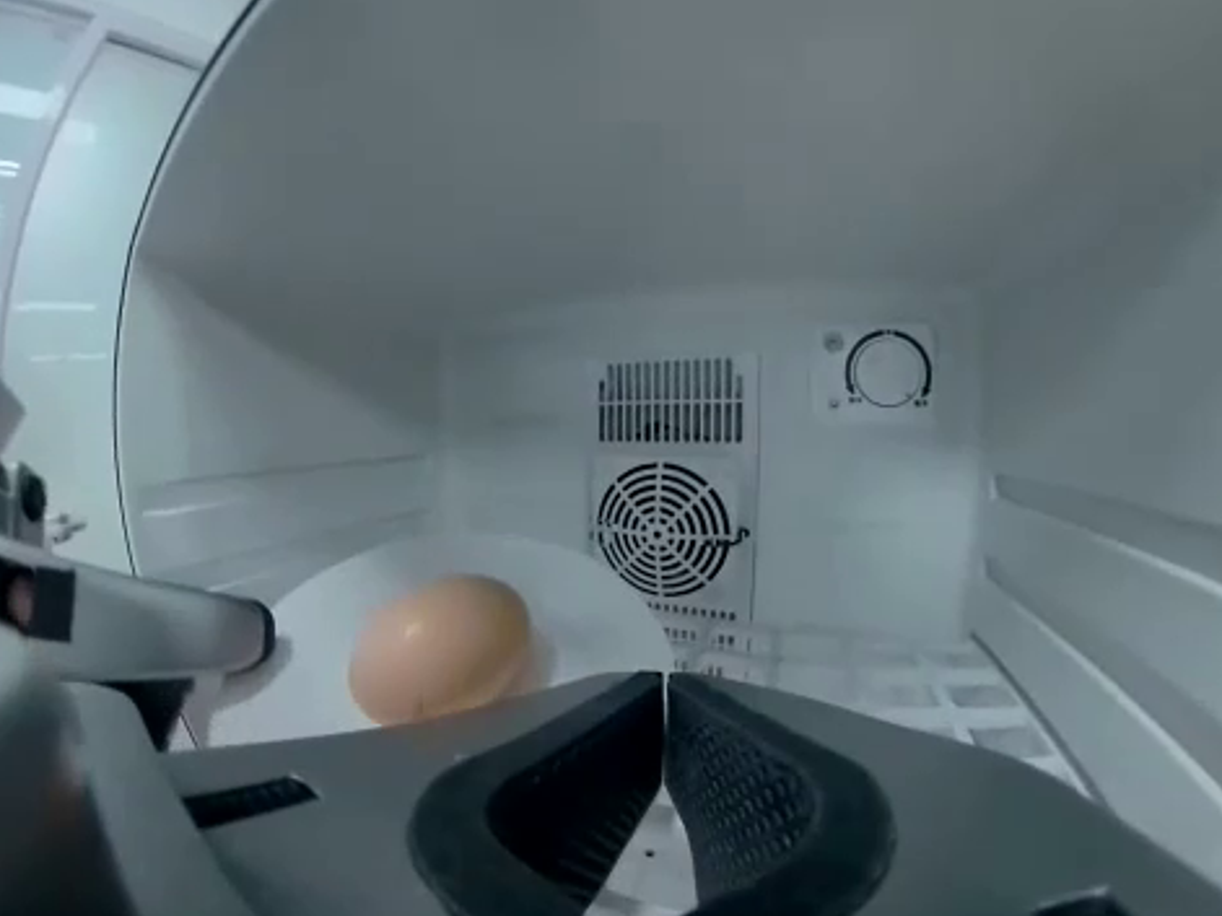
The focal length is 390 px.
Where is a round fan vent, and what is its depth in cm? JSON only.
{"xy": [665, 525], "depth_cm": 22.5}
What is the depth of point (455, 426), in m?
0.277
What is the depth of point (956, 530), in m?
0.182
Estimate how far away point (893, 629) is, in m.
0.198
